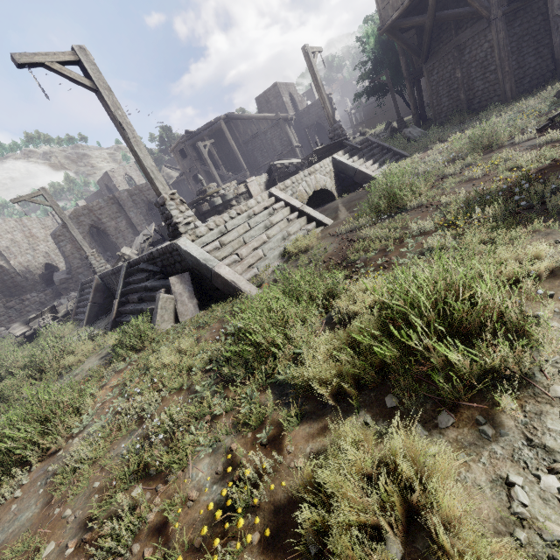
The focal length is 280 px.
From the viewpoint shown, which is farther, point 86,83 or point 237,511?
point 86,83

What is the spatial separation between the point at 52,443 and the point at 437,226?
22.1 feet

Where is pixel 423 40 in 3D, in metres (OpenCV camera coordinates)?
(8.18, -13.61, 15.92)

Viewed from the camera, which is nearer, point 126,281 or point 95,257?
point 126,281

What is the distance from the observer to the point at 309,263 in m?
6.23

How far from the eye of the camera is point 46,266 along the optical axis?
158 feet

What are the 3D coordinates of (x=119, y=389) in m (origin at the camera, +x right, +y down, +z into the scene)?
(-2.69, 1.84, 4.69)

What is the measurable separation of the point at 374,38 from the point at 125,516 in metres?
34.0

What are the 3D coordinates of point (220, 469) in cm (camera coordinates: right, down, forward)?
(-49, 157, 232)

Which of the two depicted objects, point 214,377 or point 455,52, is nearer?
point 214,377

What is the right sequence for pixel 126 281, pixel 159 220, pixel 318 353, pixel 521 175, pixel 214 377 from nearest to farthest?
pixel 318 353
pixel 214 377
pixel 521 175
pixel 126 281
pixel 159 220

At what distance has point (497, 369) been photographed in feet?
6.44

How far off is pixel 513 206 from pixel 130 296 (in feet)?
30.4

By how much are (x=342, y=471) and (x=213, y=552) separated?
3.39ft

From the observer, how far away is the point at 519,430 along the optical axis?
5.41ft

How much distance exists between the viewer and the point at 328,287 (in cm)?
437

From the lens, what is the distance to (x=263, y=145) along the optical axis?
97.6ft

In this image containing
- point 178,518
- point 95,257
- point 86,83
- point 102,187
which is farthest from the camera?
point 102,187

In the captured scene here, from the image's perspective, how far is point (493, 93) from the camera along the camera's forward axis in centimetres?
1450

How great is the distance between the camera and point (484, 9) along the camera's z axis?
1282 cm

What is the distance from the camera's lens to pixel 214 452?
8.36ft

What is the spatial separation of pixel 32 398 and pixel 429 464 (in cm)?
559

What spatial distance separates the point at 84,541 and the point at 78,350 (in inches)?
272
